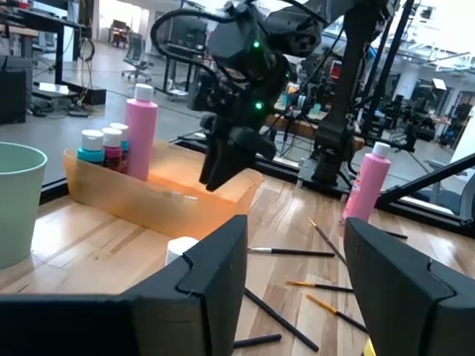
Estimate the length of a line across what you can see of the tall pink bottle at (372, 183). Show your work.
Physical size ~ 4.7 cm
Edge pixels: (357, 178), (381, 187)
Apparent size = sqrt((381 - 357)**2 + (187 - 178)**2) = 26 px
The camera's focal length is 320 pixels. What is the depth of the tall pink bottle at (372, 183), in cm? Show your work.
Distance = focal length * physical size / apparent size = 320 * 4.7 / 26 = 57.8 cm
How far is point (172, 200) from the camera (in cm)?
41.2
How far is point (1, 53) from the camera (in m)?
2.927
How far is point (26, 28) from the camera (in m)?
2.740
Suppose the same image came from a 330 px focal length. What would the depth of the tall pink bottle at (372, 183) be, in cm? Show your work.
Distance = focal length * physical size / apparent size = 330 * 4.7 / 26 = 59.7 cm
